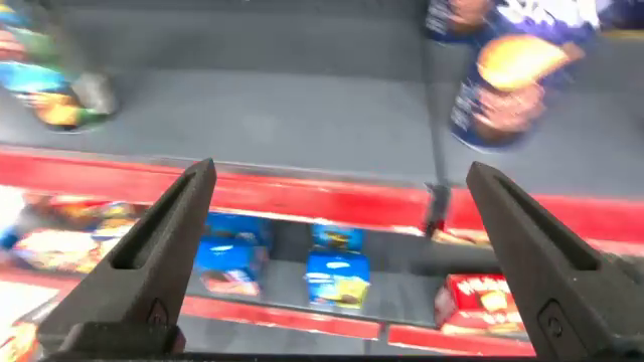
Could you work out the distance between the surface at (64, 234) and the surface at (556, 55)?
Looks like 30.4 in.
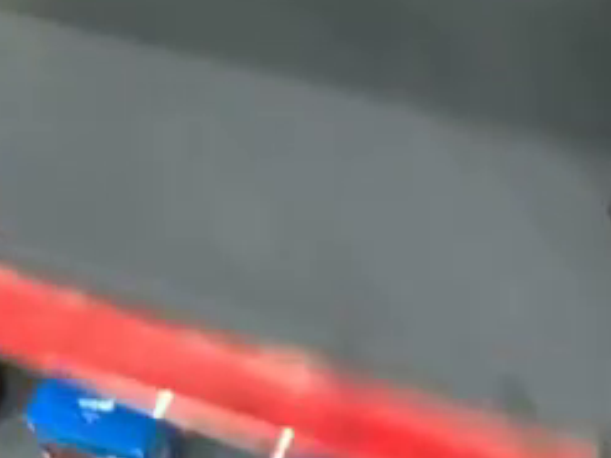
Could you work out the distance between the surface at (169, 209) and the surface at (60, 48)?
Looks like 4.7 in.
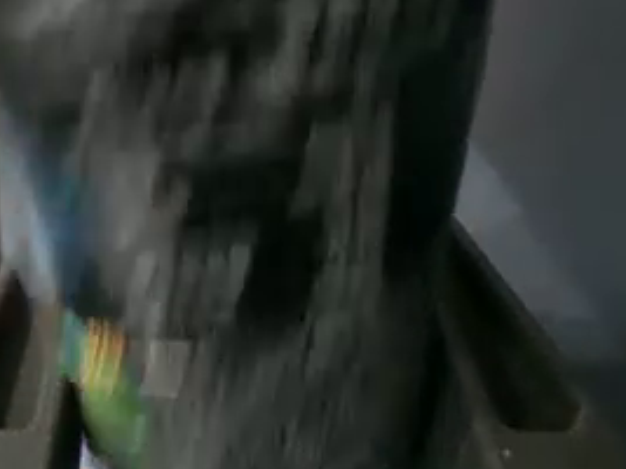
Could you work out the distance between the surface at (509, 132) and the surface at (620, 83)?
Looks like 1.6 in.
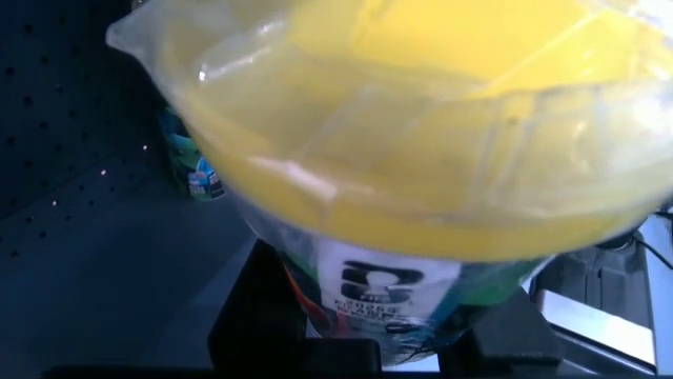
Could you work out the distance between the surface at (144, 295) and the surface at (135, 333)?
Looks like 1.4 in.
